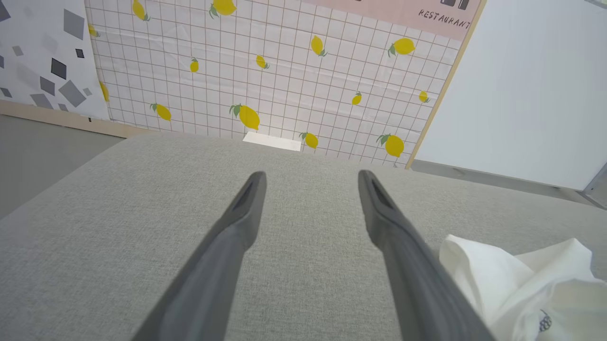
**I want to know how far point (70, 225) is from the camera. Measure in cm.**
21.6 centimeters

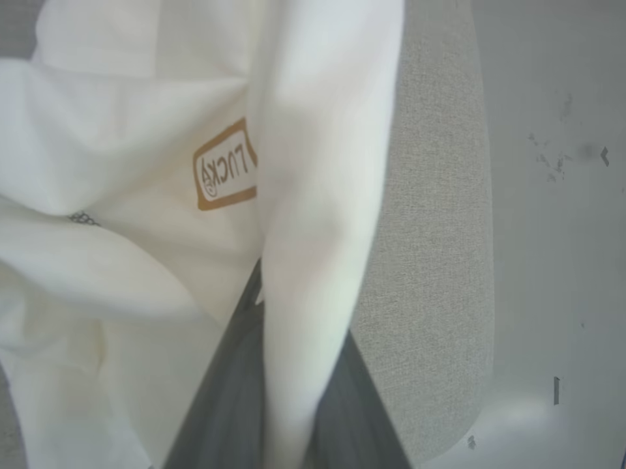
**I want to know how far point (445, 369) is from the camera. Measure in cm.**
25.1 centimeters

